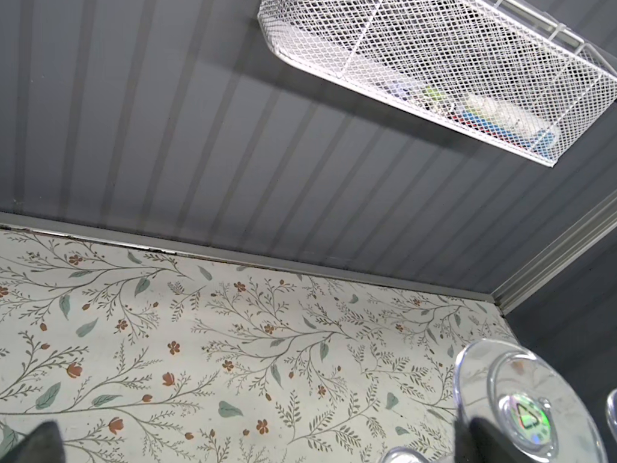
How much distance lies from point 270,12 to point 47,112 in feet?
0.968

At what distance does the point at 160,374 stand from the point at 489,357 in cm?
38.8

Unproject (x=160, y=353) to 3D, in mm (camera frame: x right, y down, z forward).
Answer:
(-187, 142, 494)

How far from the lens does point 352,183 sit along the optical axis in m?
0.653

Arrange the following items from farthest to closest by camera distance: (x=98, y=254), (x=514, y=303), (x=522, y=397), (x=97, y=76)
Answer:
(x=514, y=303) > (x=98, y=254) > (x=97, y=76) > (x=522, y=397)

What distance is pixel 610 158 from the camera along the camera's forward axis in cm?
75.9

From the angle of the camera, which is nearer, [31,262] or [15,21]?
[15,21]

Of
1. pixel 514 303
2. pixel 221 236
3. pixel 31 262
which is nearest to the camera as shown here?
pixel 31 262

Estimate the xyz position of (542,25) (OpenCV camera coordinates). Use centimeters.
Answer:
(28.0, -23.5, 51.6)

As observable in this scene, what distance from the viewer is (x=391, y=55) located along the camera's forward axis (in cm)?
36.7

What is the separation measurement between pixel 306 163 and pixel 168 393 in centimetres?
34.5

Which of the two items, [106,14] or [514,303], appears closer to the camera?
[106,14]

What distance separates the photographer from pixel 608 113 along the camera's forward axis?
68.1 centimetres

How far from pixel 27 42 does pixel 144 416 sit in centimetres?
40.2

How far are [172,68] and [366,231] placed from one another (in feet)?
1.425

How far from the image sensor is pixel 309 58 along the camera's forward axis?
35.3 cm

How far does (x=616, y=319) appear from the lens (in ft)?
2.709

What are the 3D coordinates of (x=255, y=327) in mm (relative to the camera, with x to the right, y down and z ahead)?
(-80, 130, 590)

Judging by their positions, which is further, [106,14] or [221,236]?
[221,236]

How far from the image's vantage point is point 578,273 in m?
0.893

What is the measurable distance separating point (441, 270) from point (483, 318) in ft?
0.397

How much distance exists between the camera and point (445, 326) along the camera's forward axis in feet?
2.666

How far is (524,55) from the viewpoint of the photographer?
41.0cm
